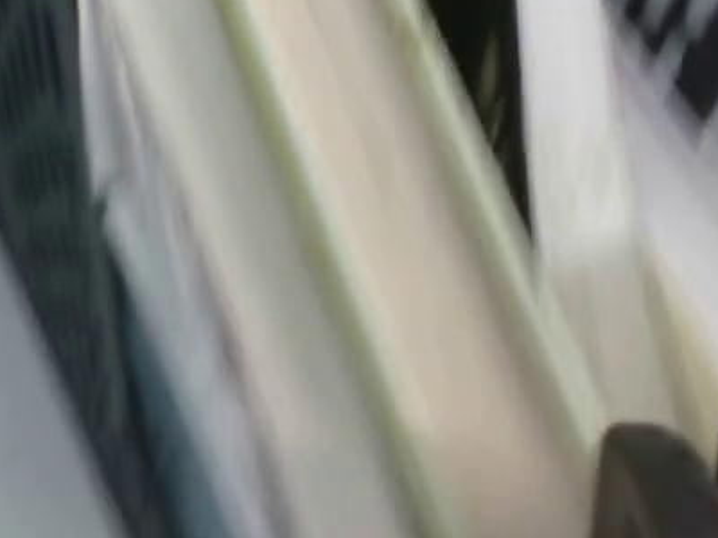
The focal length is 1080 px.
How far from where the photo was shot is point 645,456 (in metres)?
0.104

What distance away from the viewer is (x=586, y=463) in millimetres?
126

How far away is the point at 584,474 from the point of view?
12.6cm

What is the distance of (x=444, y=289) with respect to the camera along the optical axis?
127mm

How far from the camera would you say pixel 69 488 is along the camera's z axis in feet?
1.299

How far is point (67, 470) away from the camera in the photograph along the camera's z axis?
398 millimetres

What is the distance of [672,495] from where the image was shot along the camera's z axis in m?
0.095

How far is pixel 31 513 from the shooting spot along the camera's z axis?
1.278ft
